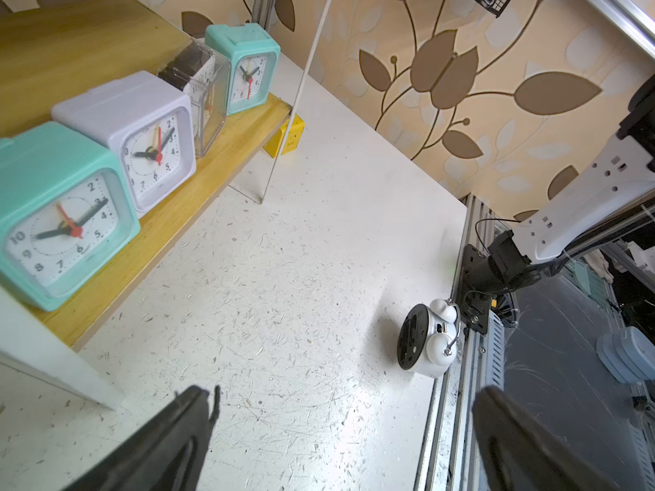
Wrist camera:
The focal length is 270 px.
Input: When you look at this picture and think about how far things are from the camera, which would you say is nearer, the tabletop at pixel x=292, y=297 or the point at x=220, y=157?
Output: The point at x=220, y=157.
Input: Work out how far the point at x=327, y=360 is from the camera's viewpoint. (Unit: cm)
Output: 35.2 cm.
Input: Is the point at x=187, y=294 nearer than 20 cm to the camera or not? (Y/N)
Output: N.
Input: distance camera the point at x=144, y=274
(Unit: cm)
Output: 17.7 cm.
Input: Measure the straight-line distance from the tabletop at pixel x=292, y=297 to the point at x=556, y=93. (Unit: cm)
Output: 67.4 cm.
